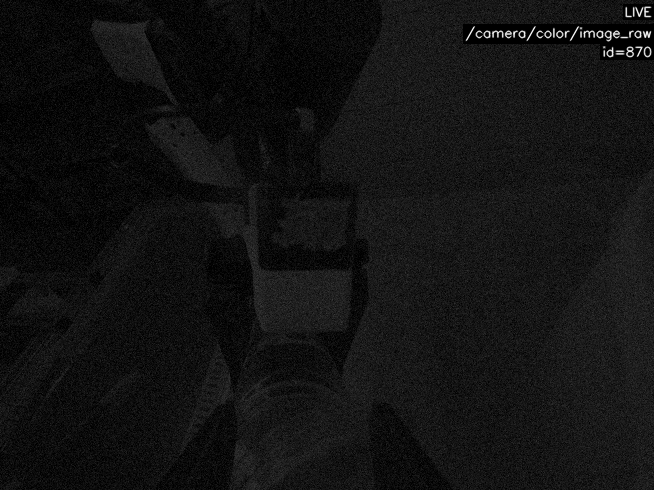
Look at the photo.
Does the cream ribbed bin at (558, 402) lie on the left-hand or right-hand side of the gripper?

right

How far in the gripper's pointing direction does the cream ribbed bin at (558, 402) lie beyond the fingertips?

around 6.2 centimetres

